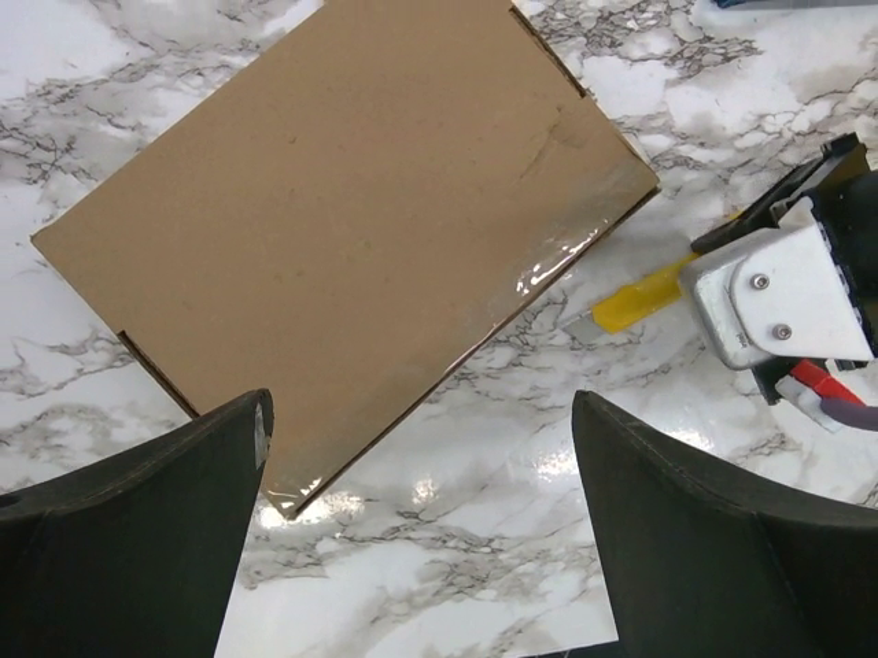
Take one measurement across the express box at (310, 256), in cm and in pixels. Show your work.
Actual span ≈ 26.1 cm
Edges: (158, 382), (555, 55)
Apparent span = √((555 − 158)² + (382 − 55)²) = 514 px
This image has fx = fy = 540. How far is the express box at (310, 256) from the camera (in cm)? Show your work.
Distance from the camera = focal length × actual span ÷ apparent span = 540 × 26.1 ÷ 514 = 27.4 cm
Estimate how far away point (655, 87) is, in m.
0.351
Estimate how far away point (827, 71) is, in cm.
36.4
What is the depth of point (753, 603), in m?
0.064
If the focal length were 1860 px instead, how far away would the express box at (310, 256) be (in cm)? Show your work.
Distance from the camera = focal length × actual span ÷ apparent span = 1860 × 26.1 ÷ 514 = 94.4 cm
